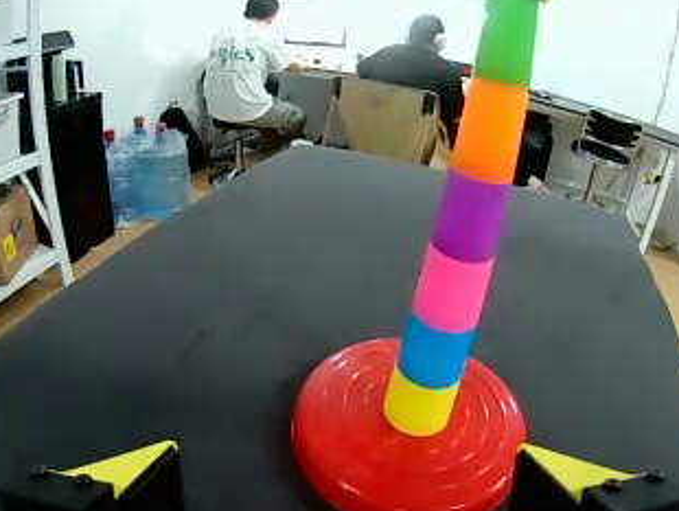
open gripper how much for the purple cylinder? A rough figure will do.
~3 cm.
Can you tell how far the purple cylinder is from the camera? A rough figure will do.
~22 cm.
